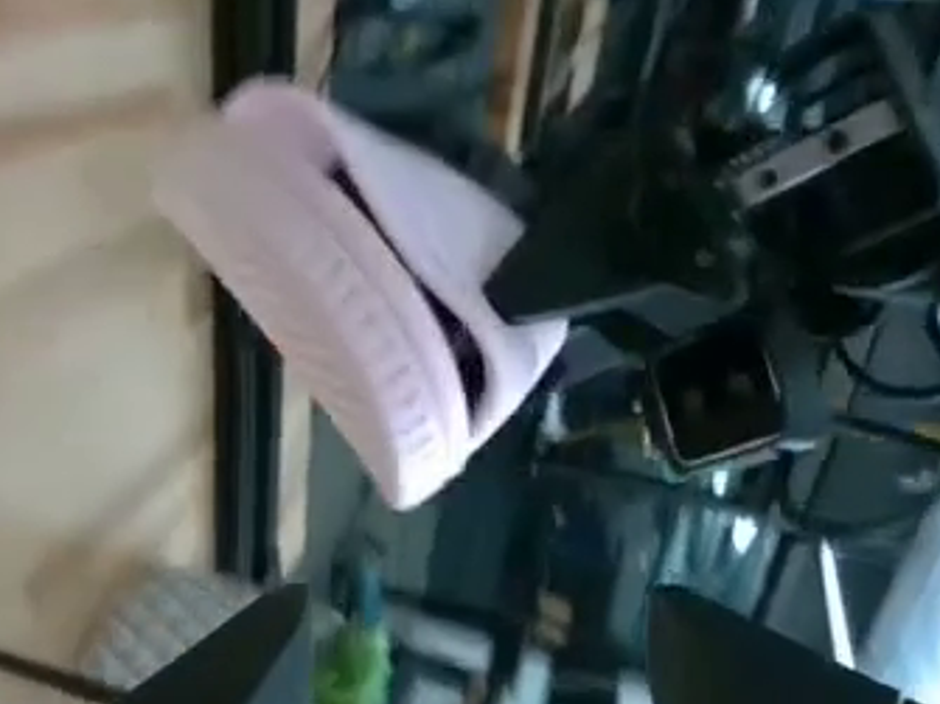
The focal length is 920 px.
Compared with the jaws, the held slide seen at (340,276) is off to the left.
The forward offset of the held slide seen at (340,276) from the gripper's fingertips along the gripper's pointing direction is 12.2 cm.
